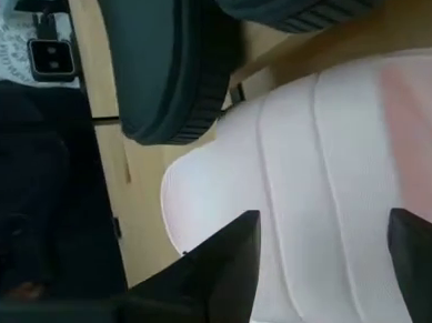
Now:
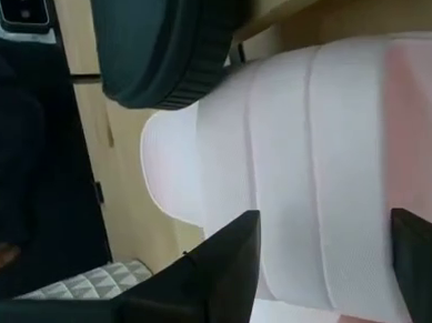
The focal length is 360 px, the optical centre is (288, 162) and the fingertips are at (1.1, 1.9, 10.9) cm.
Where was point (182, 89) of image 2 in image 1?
[189, 126]
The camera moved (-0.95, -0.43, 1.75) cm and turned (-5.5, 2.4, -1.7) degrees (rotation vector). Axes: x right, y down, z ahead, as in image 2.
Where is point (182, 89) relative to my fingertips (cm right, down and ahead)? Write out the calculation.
Match in image 1: (189, 126)
Lens distortion: small, but the point shifts too little to triangulate reliably
Estimated depth: about 12.6 cm
Right of the camera = (x - centre x) * depth / focal length = (182 - 288) * 12.6 / 360 = -3.7 cm
Down from the camera = (y - centre y) * depth / focal length = (89 - 162) * 12.6 / 360 = -2.6 cm
From the fingertips = (right, down, depth) - fingertips = (-3.7, -2.6, 12.6) - (1.1, 1.9, 10.9) = (-4.8, -4.5, 1.7) cm
Between the fingers? no
